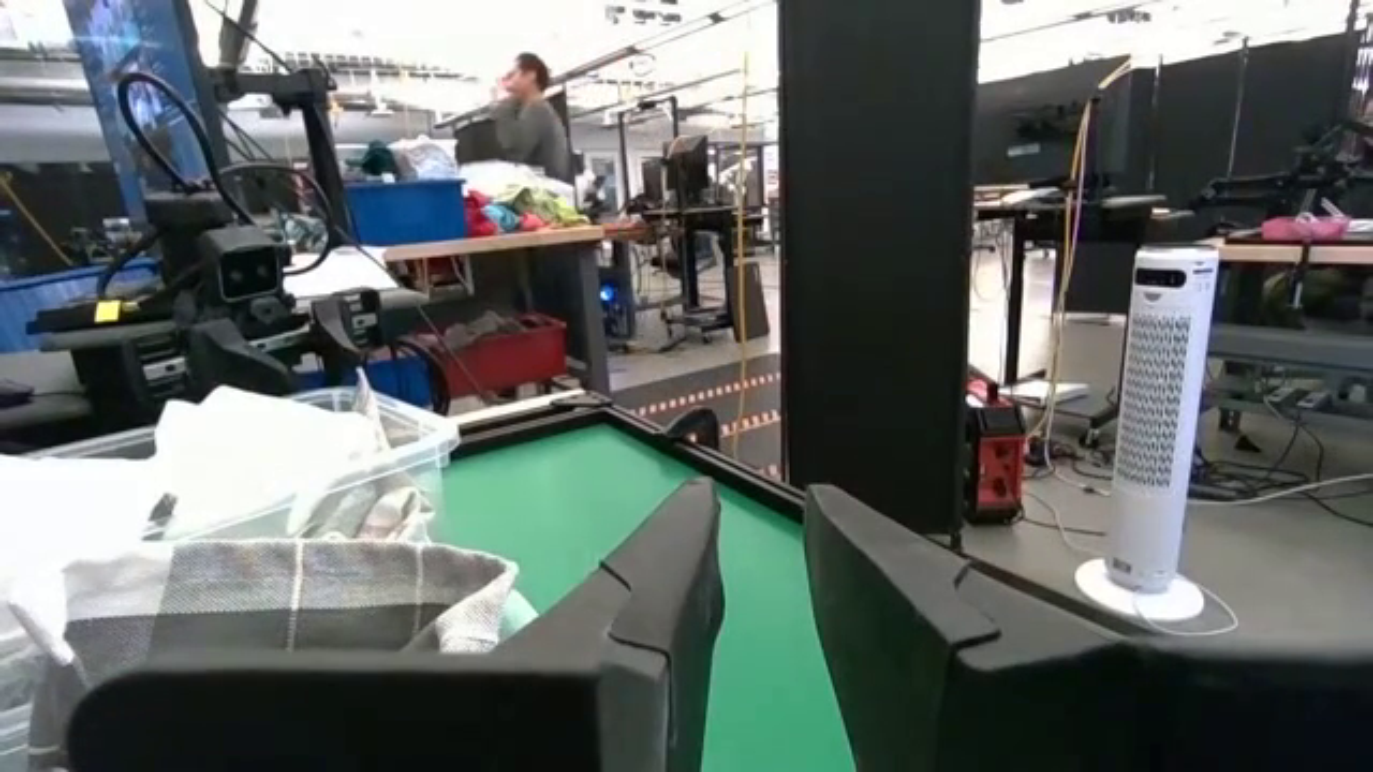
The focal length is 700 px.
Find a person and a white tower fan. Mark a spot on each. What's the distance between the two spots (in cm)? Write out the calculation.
Person: pixel (524, 119), depth ≈ 321.0 cm
White tower fan: pixel (1159, 408), depth ≈ 170.3 cm
Offset across the image ≈ 233.6 cm
Depth offset = 321.0 − 170.3 = 150.7 cm
Straight-line distance = √(offset across the image² + depth offset²) = √(233.6² + 150.7²) = 278.0 cm
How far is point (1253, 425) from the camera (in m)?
2.685
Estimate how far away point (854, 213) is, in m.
1.903
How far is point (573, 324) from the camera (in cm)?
300.6
